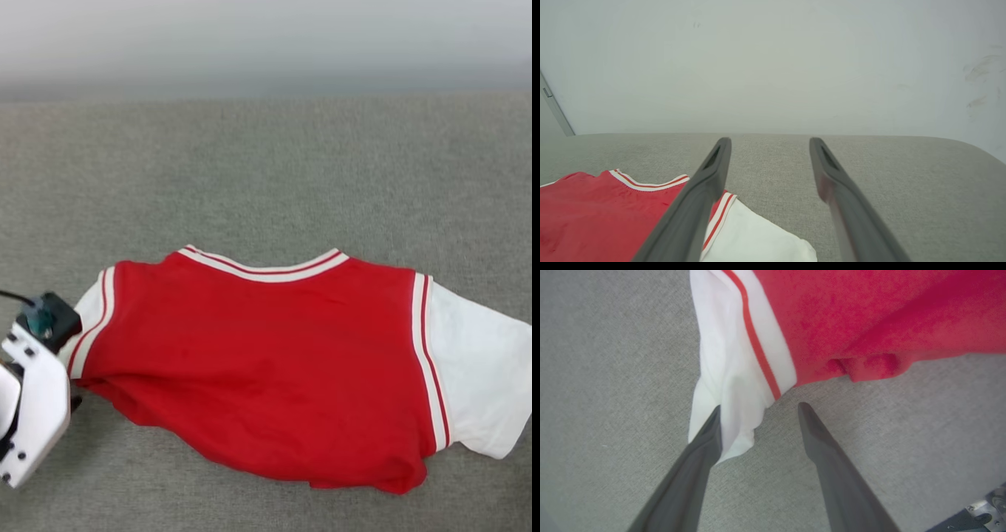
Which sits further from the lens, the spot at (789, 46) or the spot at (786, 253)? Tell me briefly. I think the spot at (789, 46).
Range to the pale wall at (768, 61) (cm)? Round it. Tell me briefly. It's roughly 54 cm from the lens.
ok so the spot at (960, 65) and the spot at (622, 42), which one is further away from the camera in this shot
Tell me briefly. My answer is the spot at (622, 42).
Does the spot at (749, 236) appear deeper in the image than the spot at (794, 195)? no
